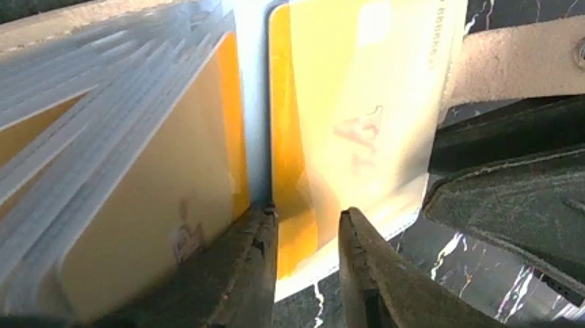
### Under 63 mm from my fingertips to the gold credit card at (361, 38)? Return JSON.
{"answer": true}

